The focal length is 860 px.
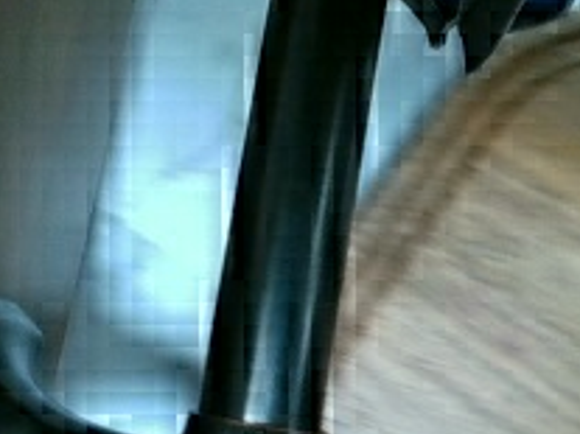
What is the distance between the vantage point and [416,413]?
0.695 ft

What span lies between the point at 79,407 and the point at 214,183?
0.218 feet

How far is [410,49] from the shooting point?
0.764 ft

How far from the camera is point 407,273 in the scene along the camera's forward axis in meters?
0.22

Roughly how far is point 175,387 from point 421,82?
0.10 m

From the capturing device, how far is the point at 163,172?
22.9 cm

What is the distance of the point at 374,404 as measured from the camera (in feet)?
0.70

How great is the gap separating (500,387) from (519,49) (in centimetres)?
8.7

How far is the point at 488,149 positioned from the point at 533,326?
4.6 cm

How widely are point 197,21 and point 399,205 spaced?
7.5 cm

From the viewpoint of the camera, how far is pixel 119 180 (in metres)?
0.23

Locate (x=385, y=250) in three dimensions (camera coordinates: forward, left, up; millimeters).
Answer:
(218, -24, -8)

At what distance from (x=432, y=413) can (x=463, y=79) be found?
0.09 meters

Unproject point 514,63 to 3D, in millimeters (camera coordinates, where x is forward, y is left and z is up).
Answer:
(223, -58, 40)

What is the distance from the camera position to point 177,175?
22.9cm

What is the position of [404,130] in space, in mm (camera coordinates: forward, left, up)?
(229, -31, 23)

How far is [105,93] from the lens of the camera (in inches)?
8.93

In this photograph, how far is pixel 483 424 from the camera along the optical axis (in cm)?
21.1
